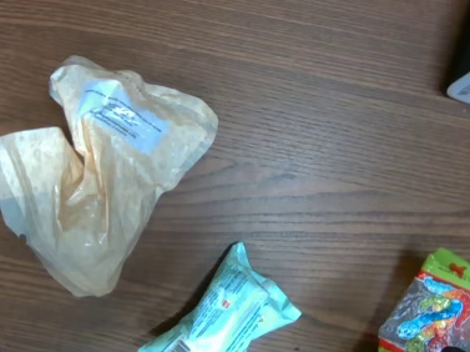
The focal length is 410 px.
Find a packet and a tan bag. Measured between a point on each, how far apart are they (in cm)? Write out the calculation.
Packet: pixel (246, 307), depth ~ 34.2 cm
Tan bag: pixel (77, 201), depth ~ 30.7 cm
Gap across the image ~ 15.7 cm
Depth gap = 34.2 - 30.7 = 3.5 cm
Straight-line distance = sqrt(gap across the image**2 + depth gap**2) = sqrt(15.7**2 + 3.5**2) = 16.1 cm
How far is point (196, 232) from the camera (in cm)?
37.3
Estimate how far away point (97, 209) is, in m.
0.315
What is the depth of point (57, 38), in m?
0.354
